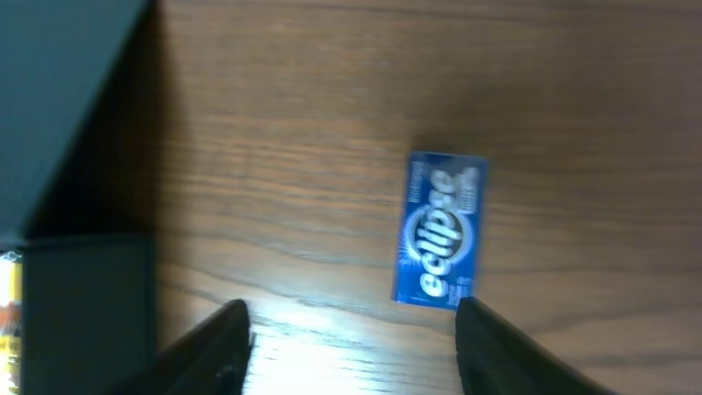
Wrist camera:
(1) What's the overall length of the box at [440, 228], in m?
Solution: Approximately 0.075 m
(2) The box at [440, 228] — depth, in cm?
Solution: Approximately 17.6 cm
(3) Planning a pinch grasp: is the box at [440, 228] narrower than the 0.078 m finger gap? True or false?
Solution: True
